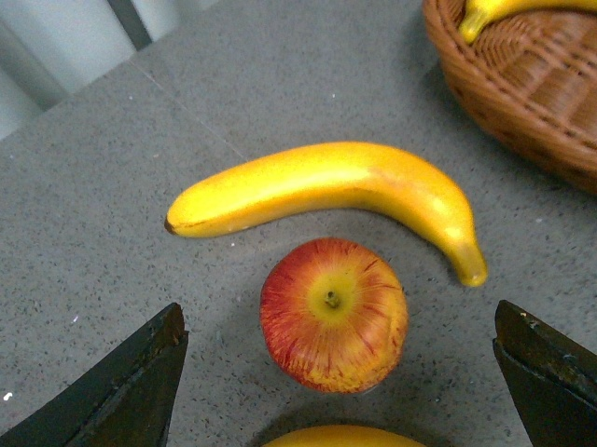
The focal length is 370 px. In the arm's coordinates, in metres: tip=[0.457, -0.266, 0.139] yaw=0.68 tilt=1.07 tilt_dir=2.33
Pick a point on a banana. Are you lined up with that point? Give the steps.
Banana: at (386, 181)
Where the gripper would land if lowered vertically: (337, 351)
Offset right in the image ≈ 0.032 m
Offset up in the image ≈ 0.100 m
Image right, in the arm's axes = (cos(yaw), sin(yaw)) = (cos(0.68), sin(0.68)) = (0.778, 0.629)
Image up, in the arm's axes = (-sin(yaw), cos(yaw)) = (-0.629, 0.778)
Move = offset right × image right + offset up × image up = 0.032 × (0.778, 0.629) + 0.100 × (-0.629, 0.778) = (-0.038, 0.098) m
Goal = tip + move = (0.457, -0.266) + (-0.038, 0.098) = (0.419, -0.168) m
Length of the move = √((-0.038)² + 0.098²) = 0.105 m
Lined up (within 0.02 m)? 0.105 ≥ 0.02, so no
